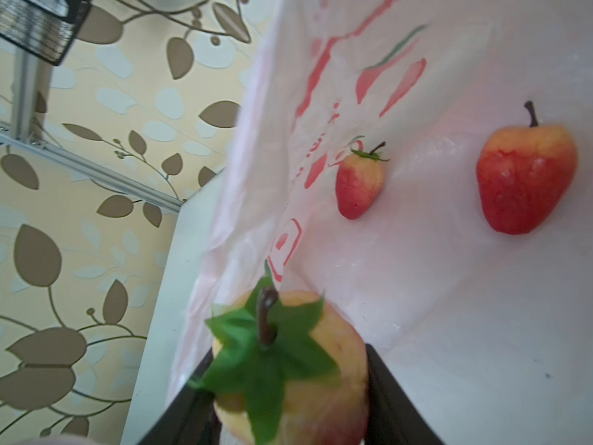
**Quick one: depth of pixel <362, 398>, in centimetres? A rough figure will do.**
7 centimetres.

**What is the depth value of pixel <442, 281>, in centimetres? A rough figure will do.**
22 centimetres.

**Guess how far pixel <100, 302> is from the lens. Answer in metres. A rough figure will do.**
0.67 metres.

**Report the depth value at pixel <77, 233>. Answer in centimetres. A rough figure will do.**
67 centimetres.

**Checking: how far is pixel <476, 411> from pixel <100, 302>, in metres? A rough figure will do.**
0.82 metres.

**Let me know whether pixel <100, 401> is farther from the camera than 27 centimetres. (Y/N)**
Y.

